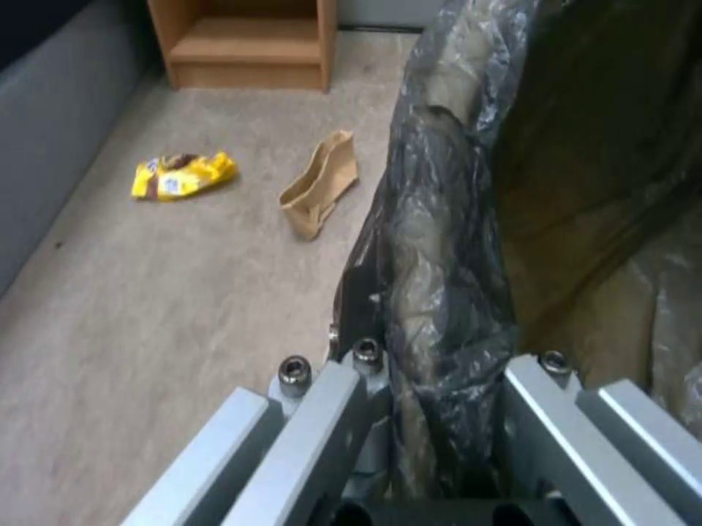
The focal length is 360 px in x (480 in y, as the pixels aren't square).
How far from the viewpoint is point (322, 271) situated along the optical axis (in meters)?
0.567

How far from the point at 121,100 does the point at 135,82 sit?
72 mm

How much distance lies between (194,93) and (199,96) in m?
0.021

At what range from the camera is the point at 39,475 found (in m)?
0.403

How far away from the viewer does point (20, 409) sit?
44.5cm

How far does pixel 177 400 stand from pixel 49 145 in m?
0.446

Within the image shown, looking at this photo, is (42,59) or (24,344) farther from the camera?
(42,59)

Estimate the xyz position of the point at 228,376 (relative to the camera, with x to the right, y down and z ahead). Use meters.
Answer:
(-0.158, 0.104, 0.469)

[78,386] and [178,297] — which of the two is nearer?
[78,386]

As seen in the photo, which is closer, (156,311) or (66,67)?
(156,311)

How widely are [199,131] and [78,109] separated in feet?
0.705

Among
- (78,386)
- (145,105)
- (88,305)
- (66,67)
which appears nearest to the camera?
(78,386)

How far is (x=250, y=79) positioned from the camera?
0.882m

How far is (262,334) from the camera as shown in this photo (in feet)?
1.651

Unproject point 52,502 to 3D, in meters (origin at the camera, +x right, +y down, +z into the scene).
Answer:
(-0.320, 0.188, 0.387)

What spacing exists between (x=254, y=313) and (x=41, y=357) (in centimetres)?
28.4

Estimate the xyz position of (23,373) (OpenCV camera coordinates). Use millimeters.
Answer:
(-429, 102, 472)

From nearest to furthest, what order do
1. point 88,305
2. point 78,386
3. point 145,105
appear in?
point 78,386 → point 88,305 → point 145,105

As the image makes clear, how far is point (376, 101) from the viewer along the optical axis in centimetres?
86.4

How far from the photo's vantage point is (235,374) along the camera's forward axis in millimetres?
470

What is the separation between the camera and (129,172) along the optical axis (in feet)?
2.327

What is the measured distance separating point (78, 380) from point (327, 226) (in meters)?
0.384

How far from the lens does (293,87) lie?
0.890m
